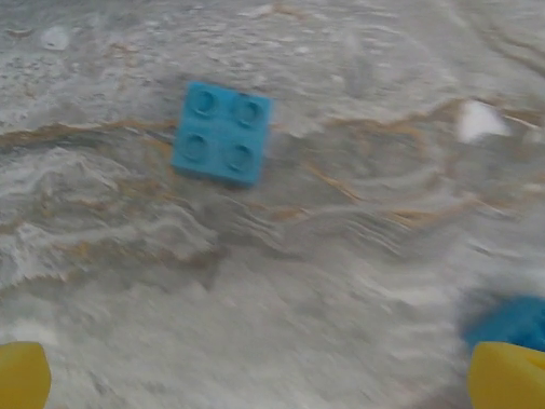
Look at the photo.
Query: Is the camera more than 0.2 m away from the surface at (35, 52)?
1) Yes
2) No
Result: 2
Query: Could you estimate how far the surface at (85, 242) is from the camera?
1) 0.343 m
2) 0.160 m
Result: 2
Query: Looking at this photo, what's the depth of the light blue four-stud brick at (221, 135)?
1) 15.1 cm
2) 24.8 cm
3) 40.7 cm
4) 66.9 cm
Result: 1
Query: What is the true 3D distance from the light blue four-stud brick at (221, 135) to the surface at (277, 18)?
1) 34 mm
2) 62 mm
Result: 2
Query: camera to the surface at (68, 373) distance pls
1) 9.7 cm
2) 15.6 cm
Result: 2
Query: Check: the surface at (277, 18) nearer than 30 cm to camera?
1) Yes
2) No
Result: 1
